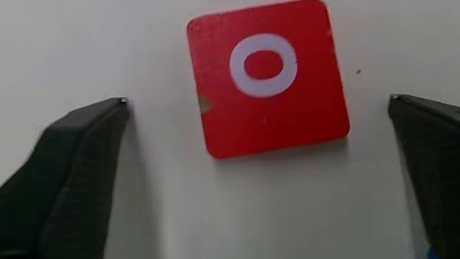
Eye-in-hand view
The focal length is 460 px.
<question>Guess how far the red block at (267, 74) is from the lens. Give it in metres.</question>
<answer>0.096 metres</answer>
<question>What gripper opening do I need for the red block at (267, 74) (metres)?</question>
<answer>0.030 metres</answer>
